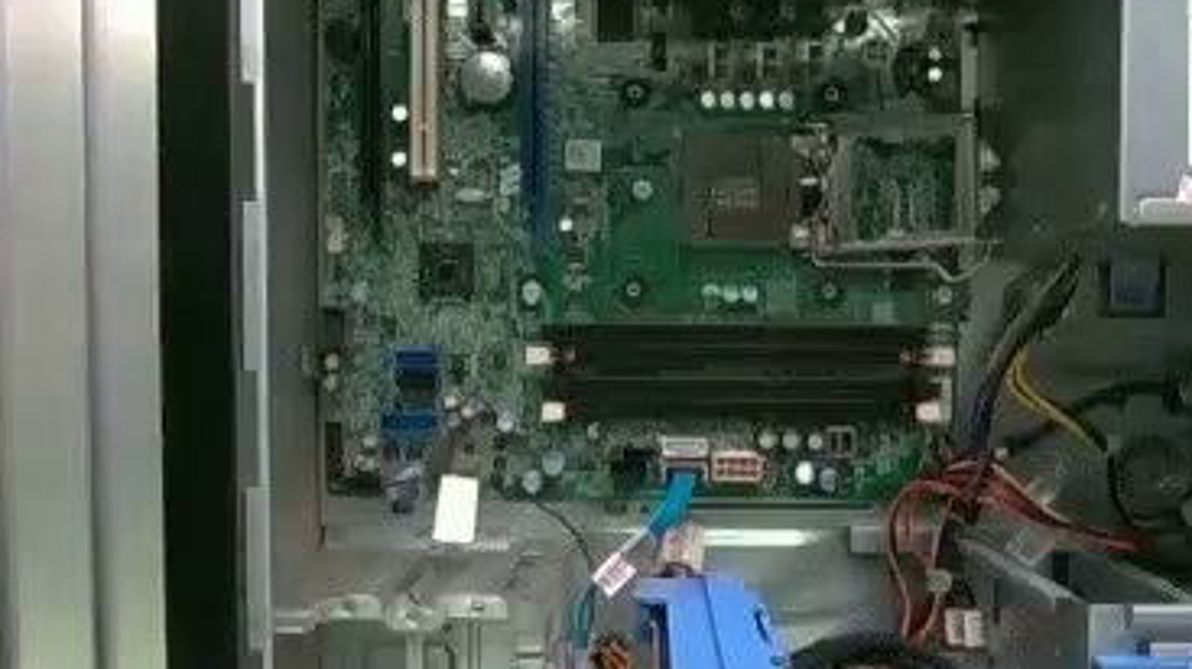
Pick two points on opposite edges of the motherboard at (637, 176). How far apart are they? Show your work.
Real span ≈ 24.7 cm
Opposite edges: (321, 178), (977, 174)
Span in the image = √((977 − 321)² + (178 − 174)²) = 656 px
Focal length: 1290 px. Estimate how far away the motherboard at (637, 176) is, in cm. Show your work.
Distance = focal length × real span / span in the image = 1290 × 24.7 / 656 = 48.6 cm
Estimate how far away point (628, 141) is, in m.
0.490
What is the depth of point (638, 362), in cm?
48.9
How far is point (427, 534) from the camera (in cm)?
49.9
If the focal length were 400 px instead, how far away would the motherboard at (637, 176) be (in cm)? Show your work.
Distance = focal length × real span / span in the image = 400 × 24.7 / 656 = 15.1 cm
